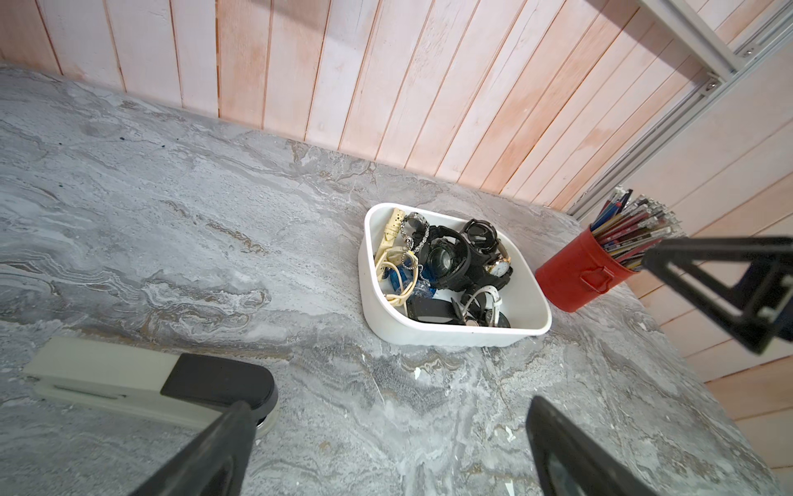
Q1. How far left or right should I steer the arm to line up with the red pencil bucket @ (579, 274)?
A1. Approximately 293 millimeters to the right.

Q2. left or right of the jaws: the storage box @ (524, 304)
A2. Confirmed: right.

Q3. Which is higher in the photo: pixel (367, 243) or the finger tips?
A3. In the photo, pixel (367, 243) appears higher than the finger tips.

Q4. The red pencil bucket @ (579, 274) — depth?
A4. The depth is 427 millimeters.

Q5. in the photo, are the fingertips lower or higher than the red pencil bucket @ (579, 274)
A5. In the photo, the fingertips appear lower than the red pencil bucket @ (579, 274).

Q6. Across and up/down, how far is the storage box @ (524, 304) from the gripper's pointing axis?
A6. Move the gripper 181 millimeters to the right and 137 millimeters down.

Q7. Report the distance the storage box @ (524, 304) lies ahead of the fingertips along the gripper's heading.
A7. Approx. 241 millimeters.

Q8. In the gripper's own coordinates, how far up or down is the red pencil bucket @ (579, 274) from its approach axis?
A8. The gripper should go 132 millimeters down.

